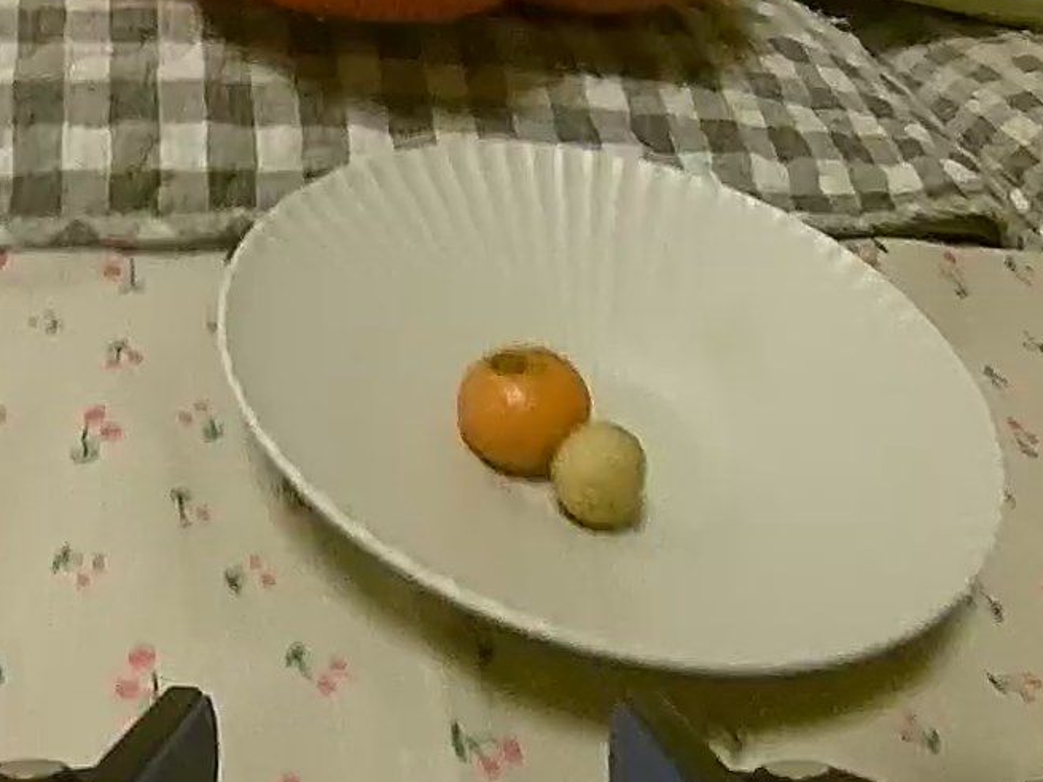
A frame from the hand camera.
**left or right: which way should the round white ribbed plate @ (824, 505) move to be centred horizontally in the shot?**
Left.

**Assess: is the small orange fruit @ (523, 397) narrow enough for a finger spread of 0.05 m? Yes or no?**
Yes.

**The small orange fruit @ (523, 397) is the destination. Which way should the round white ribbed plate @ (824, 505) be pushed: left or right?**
Left.

